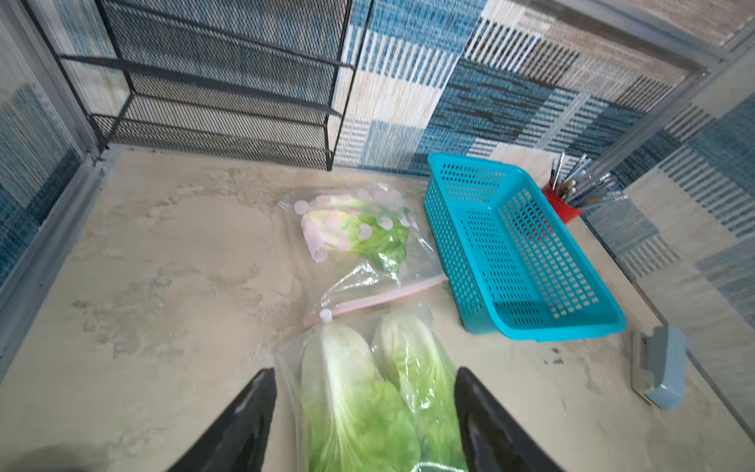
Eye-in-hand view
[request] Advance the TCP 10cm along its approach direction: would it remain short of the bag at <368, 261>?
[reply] yes
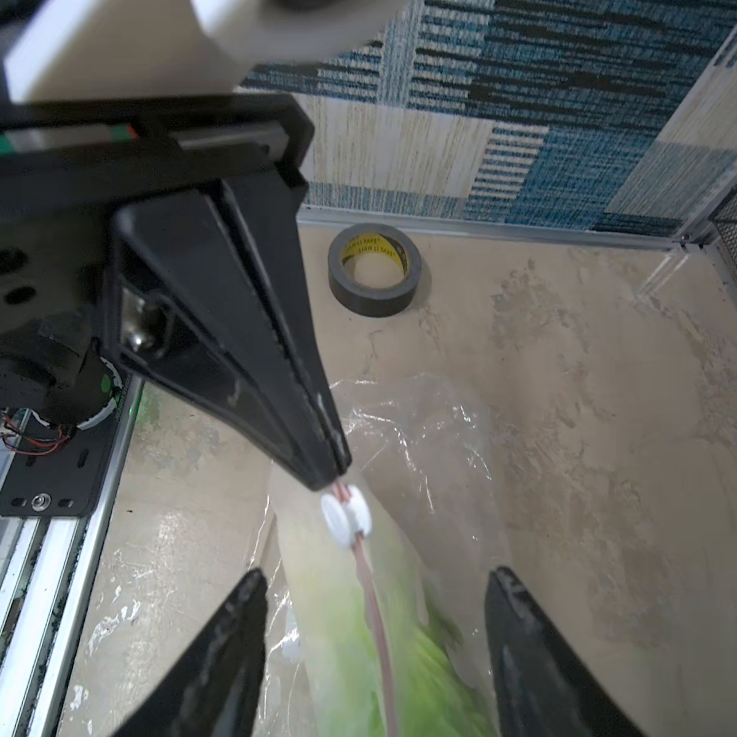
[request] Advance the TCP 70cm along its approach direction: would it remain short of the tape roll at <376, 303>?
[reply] no
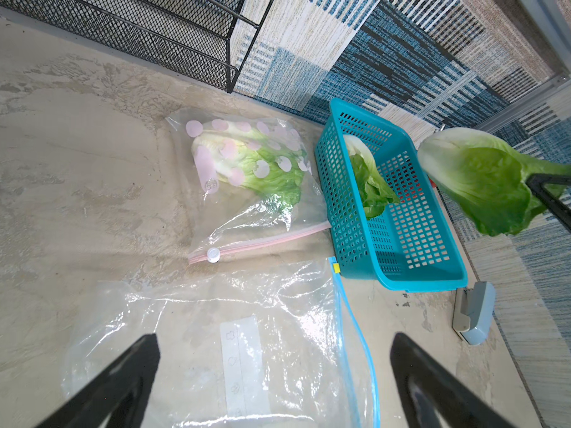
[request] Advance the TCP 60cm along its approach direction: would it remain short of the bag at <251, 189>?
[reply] no
